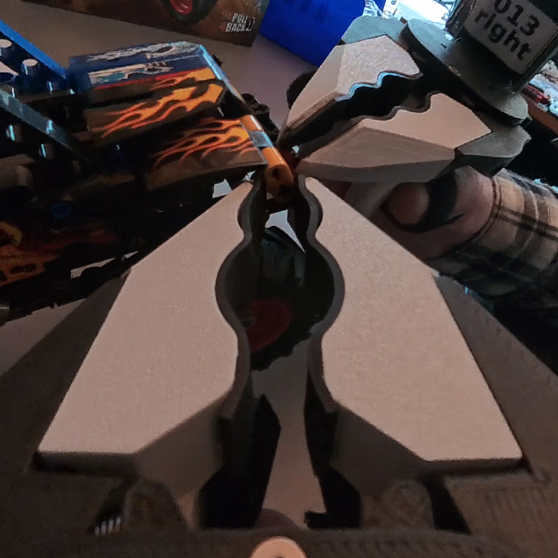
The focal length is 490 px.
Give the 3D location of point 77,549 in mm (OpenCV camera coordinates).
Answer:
(-21, 28, 54)

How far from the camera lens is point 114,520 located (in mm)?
63

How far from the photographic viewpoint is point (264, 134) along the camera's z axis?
13.3cm

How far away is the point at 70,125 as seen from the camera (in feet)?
0.436

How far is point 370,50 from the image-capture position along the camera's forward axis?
18.4cm

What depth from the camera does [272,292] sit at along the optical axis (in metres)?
0.149

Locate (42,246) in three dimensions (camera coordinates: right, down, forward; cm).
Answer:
(-6.3, -1.0, 12.9)

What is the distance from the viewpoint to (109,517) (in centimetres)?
6.3

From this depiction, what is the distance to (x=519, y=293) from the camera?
0.332 metres

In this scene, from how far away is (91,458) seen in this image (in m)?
0.066

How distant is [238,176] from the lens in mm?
128
